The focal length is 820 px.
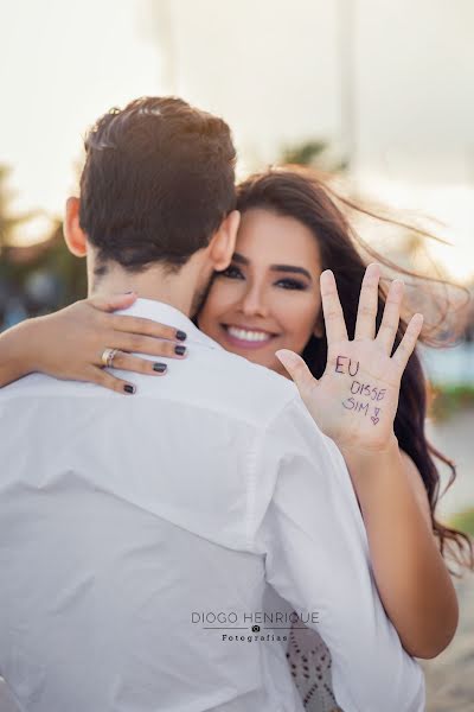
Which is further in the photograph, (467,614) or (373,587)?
(467,614)

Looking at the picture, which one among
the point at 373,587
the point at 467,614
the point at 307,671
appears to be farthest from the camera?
the point at 467,614

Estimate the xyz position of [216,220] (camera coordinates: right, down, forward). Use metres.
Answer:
(-0.05, -0.35, 2.10)

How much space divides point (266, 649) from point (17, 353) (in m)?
0.96

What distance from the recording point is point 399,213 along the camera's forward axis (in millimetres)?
3410

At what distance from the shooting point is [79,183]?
6.95ft

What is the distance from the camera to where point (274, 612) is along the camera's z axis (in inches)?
80.3

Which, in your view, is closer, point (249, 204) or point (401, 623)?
point (401, 623)

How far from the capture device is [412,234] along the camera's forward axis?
3416 mm

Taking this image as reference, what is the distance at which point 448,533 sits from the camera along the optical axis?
321 centimetres

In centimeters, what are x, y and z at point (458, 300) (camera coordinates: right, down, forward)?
(98, -24, 362)

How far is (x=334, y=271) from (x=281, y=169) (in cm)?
48

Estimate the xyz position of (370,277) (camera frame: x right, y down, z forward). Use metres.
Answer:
(0.32, -0.19, 1.98)

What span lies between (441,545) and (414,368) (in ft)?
2.30

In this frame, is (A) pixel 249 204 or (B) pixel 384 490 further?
(A) pixel 249 204

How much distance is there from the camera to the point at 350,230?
3346mm

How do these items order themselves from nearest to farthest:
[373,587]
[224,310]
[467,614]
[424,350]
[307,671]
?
[373,587], [307,671], [224,310], [424,350], [467,614]

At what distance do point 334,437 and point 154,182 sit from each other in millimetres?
739

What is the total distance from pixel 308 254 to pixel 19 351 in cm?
147

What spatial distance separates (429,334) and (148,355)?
1.77m

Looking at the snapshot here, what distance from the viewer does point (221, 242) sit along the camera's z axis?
7.21ft

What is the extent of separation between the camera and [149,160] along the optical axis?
1980mm

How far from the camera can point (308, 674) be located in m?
2.67
